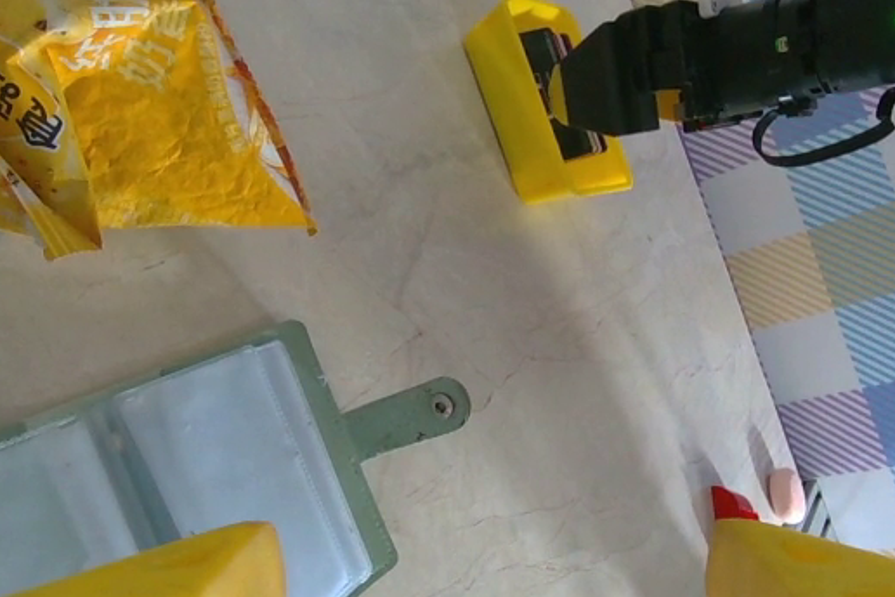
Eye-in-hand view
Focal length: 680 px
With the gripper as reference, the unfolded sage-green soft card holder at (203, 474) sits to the left.
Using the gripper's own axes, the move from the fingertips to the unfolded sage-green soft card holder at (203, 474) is 9.0 cm left, 7.0 cm down and 10.0 cm forward.
